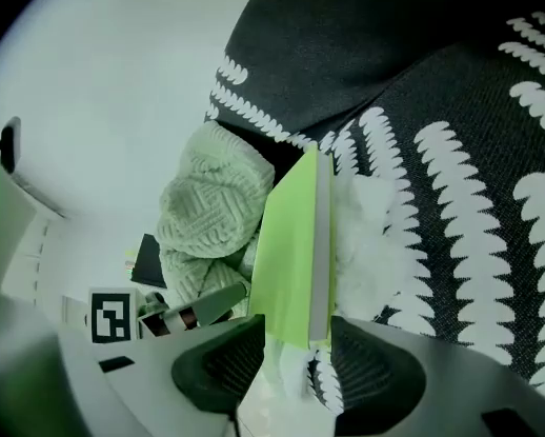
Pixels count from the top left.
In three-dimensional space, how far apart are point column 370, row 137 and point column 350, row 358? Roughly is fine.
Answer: Around 28 centimetres.
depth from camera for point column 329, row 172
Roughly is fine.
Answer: Around 18 centimetres.
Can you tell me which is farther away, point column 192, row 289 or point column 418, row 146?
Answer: Point column 192, row 289.
